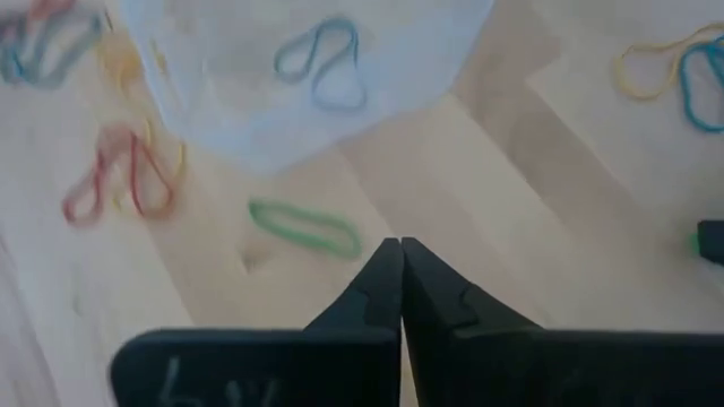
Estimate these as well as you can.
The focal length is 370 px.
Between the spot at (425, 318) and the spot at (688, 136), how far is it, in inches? 10.9 inches
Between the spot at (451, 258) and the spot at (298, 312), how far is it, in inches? 4.1 inches
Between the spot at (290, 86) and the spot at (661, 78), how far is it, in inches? 10.4 inches
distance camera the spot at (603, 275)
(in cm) 22.4 centimeters
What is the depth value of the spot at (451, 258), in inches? 9.2 inches
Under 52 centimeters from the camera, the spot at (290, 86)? yes
